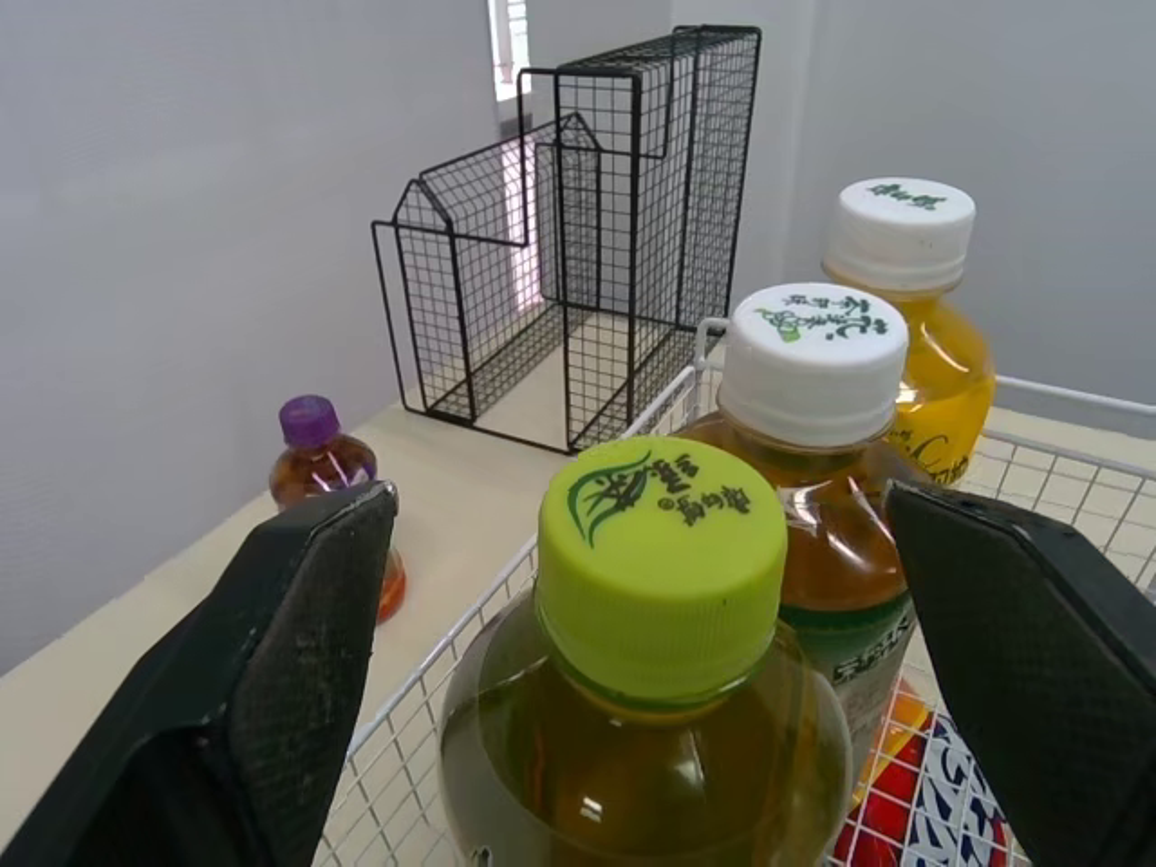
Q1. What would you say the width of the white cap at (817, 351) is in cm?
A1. 2.9 cm.

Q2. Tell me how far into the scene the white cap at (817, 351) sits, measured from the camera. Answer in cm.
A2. 11.6 cm.

